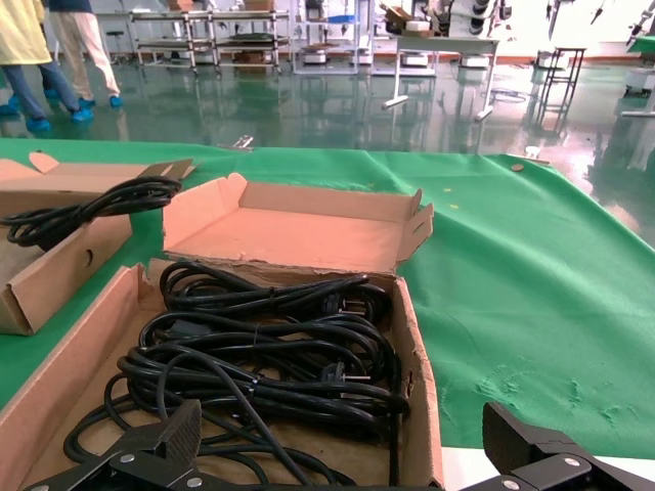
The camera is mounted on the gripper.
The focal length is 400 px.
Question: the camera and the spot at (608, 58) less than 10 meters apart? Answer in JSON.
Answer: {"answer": true}

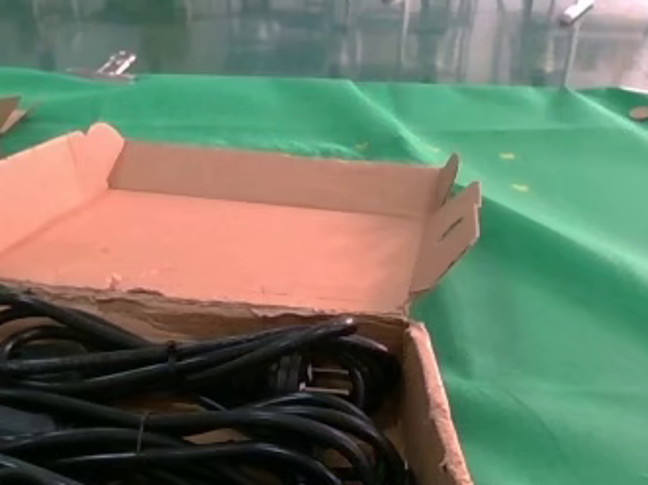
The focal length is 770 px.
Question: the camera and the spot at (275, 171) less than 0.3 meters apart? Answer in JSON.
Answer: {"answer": false}

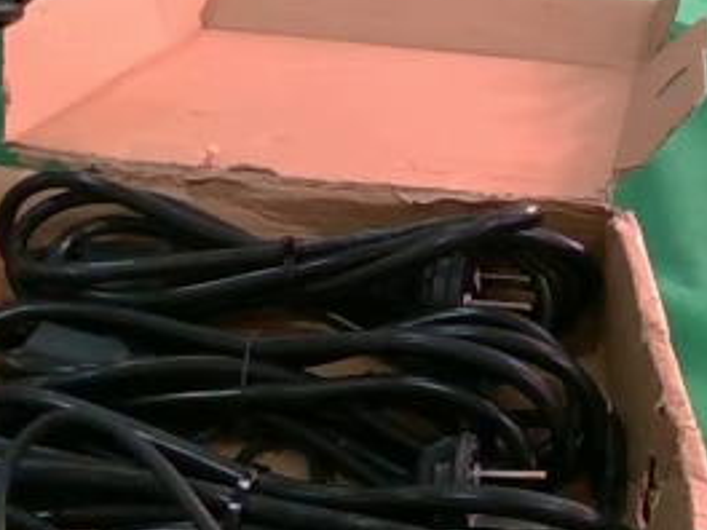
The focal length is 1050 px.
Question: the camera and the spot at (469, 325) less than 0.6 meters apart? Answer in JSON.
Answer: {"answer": true}

